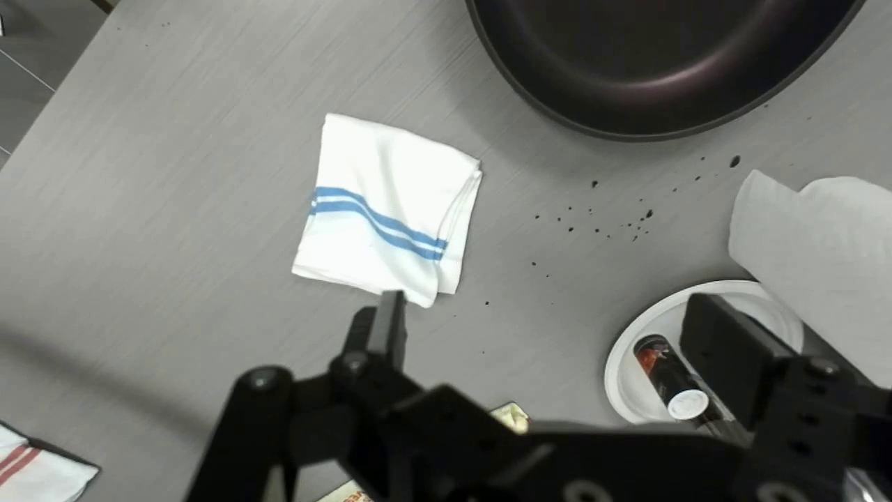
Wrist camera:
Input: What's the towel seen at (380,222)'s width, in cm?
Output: Probably around 15.0 centimetres.
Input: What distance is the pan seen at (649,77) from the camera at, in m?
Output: About 0.433 metres from the camera.
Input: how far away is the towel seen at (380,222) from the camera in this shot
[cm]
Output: Maybe 46.2 centimetres.
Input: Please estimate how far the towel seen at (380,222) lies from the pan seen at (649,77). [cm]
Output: Somewhere around 26.3 centimetres.
